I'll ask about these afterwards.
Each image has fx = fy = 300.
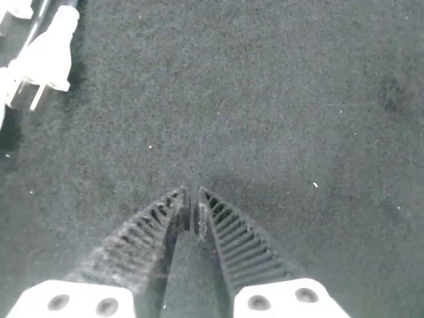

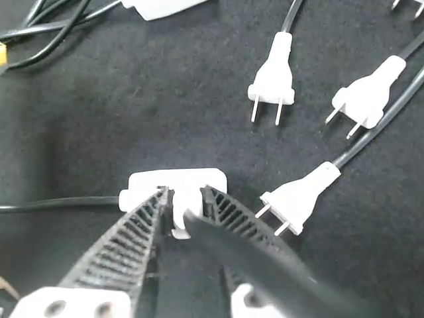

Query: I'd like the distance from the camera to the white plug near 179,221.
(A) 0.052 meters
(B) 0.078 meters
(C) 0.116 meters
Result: C
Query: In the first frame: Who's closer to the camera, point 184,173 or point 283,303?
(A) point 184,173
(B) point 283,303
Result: B
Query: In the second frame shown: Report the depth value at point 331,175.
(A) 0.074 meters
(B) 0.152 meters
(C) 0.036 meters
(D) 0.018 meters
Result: B
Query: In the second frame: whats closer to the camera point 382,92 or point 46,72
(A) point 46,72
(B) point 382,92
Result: B
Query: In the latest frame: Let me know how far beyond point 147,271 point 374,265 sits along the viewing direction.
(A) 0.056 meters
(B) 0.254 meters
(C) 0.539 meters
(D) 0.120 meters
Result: A
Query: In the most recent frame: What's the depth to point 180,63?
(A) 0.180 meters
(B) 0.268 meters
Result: A
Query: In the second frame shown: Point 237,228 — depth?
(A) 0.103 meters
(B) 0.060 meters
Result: A
